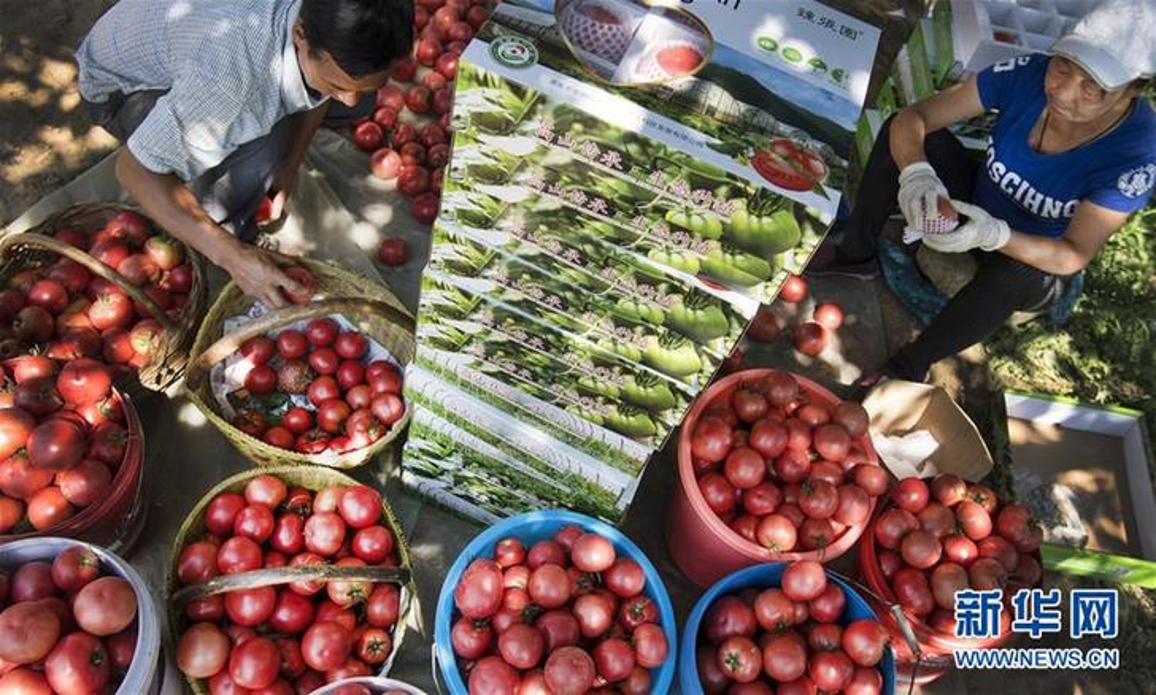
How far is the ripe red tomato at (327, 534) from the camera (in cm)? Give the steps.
Edges: (325, 512), (325, 556)
Real span ≈ 14.1 cm
Span in pixels = 556 - 512 = 44 px
Focal length ≈ 840 px
Distance from the camera = focal length × real span / span in pixels = 840 × 14.1 / 44 = 269.2 cm
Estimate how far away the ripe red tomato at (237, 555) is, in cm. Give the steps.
Edges: (217, 555), (262, 555)
Real span ≈ 13.8 cm
Span in pixels = 262 - 217 = 45 px
Distance from the camera = focal length × real span / span in pixels = 840 × 13.8 / 45 = 257.6 cm
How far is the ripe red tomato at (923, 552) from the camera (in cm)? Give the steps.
Edges: (899, 549), (942, 549)
Real span ≈ 14.4 cm
Span in pixels = 942 - 899 = 43 px
Distance from the camera = focal length × real span / span in pixels = 840 × 14.4 / 43 = 281.3 cm
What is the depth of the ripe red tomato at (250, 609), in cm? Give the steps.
Edges: (224, 605), (276, 605)
Real span ≈ 15.5 cm
Span in pixels = 276 - 224 = 52 px
Distance from the camera = focal length × real span / span in pixels = 840 × 15.5 / 52 = 250.4 cm
